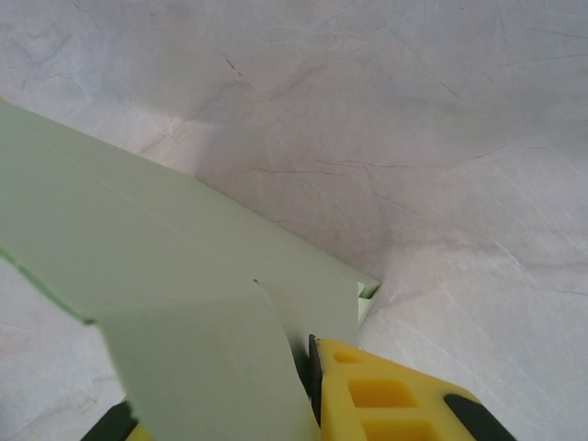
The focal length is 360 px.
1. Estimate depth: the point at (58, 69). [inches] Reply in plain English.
The distance between the lens and the point at (58, 69) is 13.2 inches.
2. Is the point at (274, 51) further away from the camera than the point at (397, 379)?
yep
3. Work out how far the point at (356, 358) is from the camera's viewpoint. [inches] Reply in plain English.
The point at (356, 358) appears at a camera distance of 3.0 inches.
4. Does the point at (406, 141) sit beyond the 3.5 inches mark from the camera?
yep
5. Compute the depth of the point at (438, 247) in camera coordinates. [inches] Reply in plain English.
The point at (438, 247) lies at roughly 7.3 inches from the camera.
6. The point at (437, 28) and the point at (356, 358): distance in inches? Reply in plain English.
distance from the point at (437, 28) to the point at (356, 358) is roughly 7.0 inches
